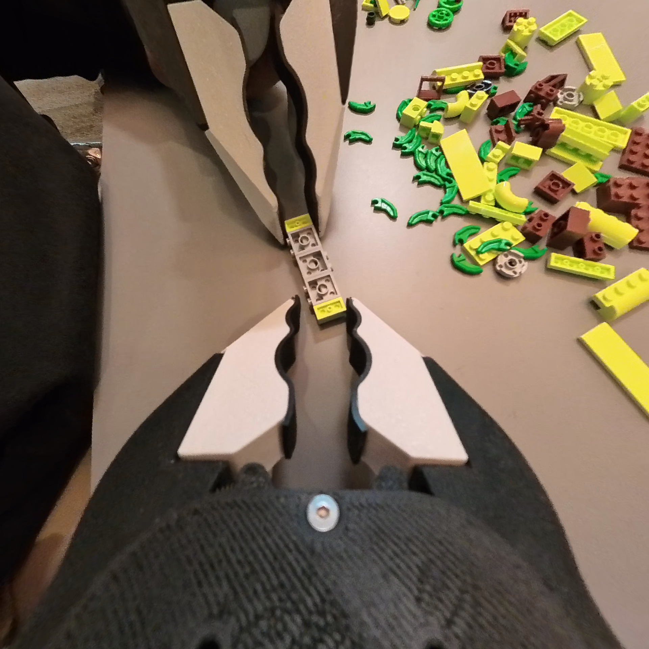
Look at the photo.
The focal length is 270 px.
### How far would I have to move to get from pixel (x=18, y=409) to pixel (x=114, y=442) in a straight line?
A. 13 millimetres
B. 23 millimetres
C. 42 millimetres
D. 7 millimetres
C

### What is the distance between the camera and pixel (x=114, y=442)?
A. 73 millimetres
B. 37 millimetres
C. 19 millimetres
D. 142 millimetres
D

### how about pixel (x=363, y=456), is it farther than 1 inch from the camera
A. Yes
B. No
A

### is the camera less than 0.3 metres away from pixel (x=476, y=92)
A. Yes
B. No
A

